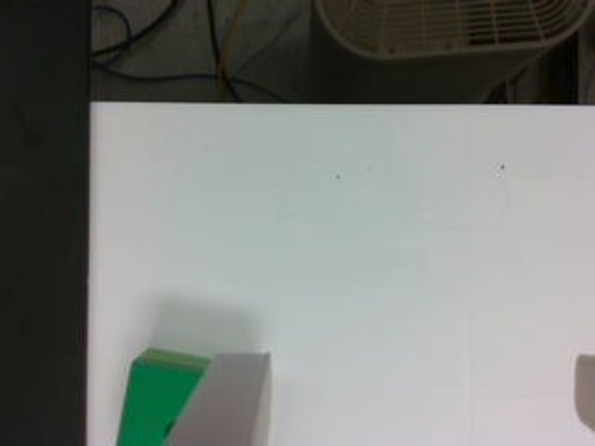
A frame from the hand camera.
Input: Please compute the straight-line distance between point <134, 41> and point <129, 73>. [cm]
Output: About 6.9 centimeters.
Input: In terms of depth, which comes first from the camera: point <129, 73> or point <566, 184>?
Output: Point <566, 184>.
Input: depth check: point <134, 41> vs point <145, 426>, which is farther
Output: Point <134, 41>.
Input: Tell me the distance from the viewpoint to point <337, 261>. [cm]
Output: About 30.2 centimeters.
